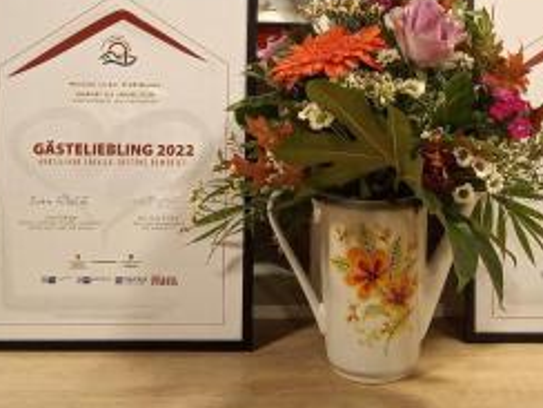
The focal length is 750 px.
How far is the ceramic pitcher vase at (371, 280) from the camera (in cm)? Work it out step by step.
Edge pixels: (280, 251), (452, 251)
Actual size ≈ 19.0 cm
Size in pixels = 452 − 280 = 172 px
Depth = focal length × actual size / size in pixels = 750 × 19.0 / 172 = 82.8 cm
